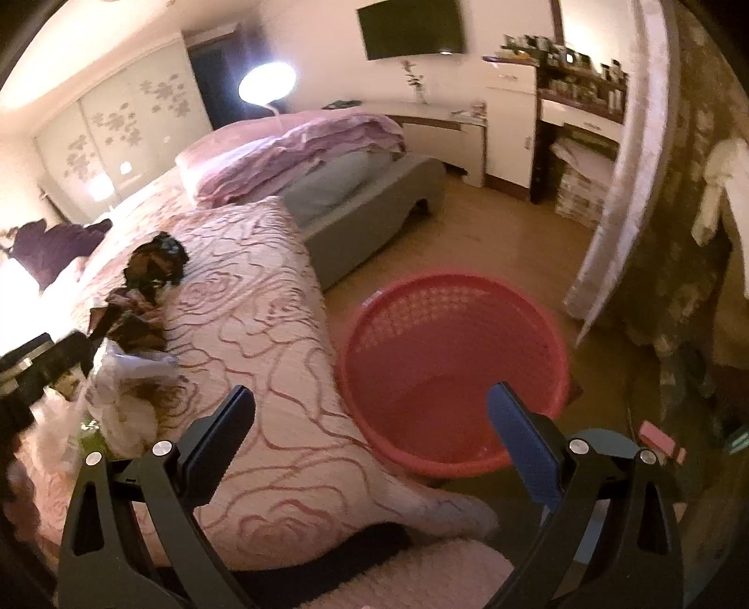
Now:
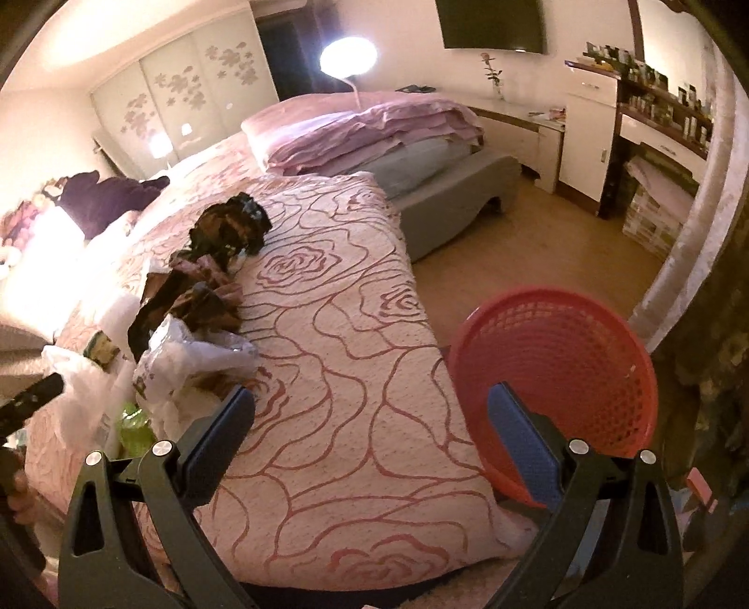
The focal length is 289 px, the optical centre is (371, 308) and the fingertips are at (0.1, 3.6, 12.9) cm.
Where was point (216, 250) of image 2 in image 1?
[144, 285]
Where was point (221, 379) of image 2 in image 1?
[154, 388]
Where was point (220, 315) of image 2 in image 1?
[145, 335]
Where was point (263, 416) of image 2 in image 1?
[184, 413]
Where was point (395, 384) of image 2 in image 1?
[277, 373]
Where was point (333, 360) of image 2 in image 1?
[232, 361]
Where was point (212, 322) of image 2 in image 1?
[141, 342]
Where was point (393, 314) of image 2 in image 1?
[278, 317]
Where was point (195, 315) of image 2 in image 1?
[126, 337]
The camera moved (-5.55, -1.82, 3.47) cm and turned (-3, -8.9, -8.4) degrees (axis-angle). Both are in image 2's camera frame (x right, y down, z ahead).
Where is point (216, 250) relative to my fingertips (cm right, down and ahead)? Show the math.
In image 1: (144, 285)
Lens distortion: too large to triangulate
Depth by eye ≈ 27.4 cm
Right of the camera ≈ -16.7 cm
Down from the camera ≈ -6.2 cm
Offset = (right, down, depth) − fingertips = (-16.7, -6.2, 27.4) − (0.1, 3.6, 12.9) = (-16.8, -9.8, 14.5) cm
Between the fingers? no
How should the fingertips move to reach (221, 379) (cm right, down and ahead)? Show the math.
In image 1: (154, 388)
Lens distortion: too large to triangulate
Depth by eye ≈ 18.4 cm
Right of the camera ≈ -10.9 cm
Down from the camera ≈ 5.1 cm
Offset = (right, down, depth) − fingertips = (-10.9, 5.1, 18.4) − (0.1, 3.6, 12.9) = (-11.0, 1.5, 5.5) cm
Between the fingers? no
